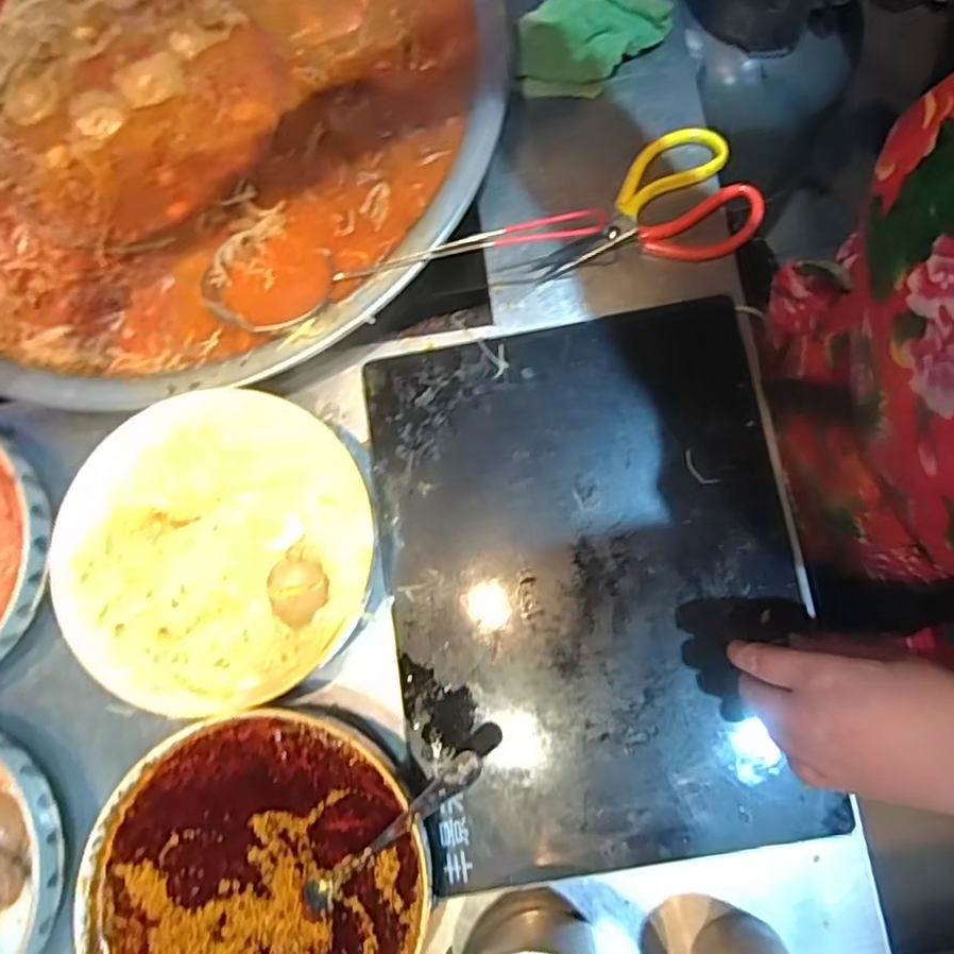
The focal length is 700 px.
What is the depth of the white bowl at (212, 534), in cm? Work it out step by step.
Opposite edges: (210, 389), (210, 717)
Real size ≈ 24.1 cm
Size in pixels = 717 - 389 = 328 px
Depth = focal length · real size / size in pixels = 700 · 24.1 / 328 = 51.4 cm
